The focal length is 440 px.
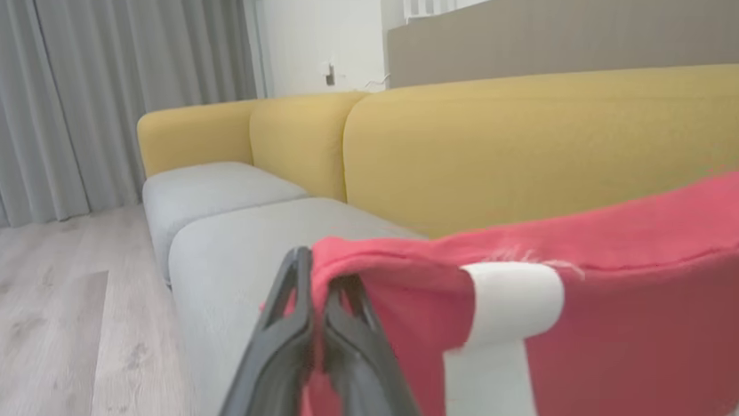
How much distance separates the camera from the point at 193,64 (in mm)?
3136

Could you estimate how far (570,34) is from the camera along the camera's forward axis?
40.67 inches

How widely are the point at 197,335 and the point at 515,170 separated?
665 mm

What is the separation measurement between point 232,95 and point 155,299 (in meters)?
2.160

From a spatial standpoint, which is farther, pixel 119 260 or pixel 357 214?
pixel 119 260

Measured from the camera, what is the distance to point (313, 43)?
228.8 cm

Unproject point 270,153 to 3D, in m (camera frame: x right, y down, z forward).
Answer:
(-0.502, -0.278, 2.186)

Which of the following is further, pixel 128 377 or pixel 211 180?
pixel 211 180

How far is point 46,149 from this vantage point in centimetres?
270.0

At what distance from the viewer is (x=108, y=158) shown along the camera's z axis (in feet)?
9.648

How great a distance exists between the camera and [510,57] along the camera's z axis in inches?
47.06

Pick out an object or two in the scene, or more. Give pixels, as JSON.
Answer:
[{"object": "red garment", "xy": [636, 332]}]

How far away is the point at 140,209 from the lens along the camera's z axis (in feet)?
9.452

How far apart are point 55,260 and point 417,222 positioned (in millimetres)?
1911

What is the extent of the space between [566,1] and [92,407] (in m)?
1.483

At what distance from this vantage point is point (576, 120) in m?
0.757

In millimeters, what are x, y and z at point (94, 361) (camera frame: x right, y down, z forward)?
(-813, 457, 1174)

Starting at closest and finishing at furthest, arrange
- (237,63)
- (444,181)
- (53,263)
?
1. (444,181)
2. (53,263)
3. (237,63)
